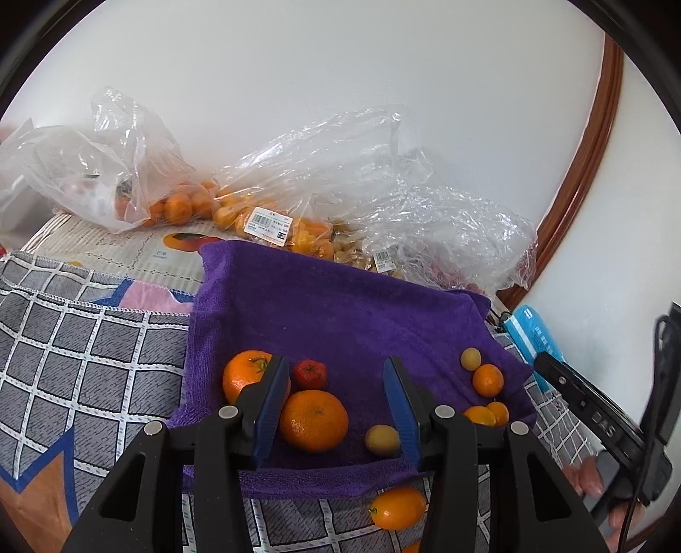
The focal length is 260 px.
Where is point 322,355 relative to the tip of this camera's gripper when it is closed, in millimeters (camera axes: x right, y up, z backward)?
(-11, -15, -86)

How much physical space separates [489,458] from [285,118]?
1.357ft

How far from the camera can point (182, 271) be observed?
224mm

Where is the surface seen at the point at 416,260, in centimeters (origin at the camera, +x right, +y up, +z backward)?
(11.0, 4.8, -34.7)

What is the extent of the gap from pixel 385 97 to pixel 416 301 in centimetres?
31.3

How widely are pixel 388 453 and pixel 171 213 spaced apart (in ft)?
1.083

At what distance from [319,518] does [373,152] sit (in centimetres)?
38.3

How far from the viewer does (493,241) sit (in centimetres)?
27.0

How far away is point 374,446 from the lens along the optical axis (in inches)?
5.98

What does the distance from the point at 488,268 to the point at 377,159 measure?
229mm

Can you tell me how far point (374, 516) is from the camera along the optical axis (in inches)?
4.59

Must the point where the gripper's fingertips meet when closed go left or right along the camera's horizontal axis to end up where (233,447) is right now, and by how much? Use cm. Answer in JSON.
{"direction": "left", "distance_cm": 3.0}

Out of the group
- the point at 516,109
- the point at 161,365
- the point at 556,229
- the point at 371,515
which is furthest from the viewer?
the point at 556,229

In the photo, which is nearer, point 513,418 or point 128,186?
point 128,186

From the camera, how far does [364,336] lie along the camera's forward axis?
25.5cm

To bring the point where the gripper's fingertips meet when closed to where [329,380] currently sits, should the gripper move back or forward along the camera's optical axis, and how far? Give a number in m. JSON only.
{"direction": "forward", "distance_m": 0.068}

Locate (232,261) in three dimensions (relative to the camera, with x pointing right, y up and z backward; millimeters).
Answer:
(-89, 29, -209)

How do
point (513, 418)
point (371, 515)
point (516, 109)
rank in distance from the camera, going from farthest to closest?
point (516, 109), point (513, 418), point (371, 515)

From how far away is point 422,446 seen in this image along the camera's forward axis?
0.220 ft

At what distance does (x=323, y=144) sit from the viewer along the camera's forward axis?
0.939 ft

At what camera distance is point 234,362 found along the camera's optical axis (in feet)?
0.463

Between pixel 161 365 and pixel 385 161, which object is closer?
pixel 161 365

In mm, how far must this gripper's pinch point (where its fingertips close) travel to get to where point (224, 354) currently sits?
71

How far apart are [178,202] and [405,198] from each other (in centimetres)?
29.9

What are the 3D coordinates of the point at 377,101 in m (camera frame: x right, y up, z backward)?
(0.063, 0.295, -0.314)

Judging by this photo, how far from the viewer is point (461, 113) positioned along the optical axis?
33.6cm

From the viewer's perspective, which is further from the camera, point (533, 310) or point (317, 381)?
point (533, 310)
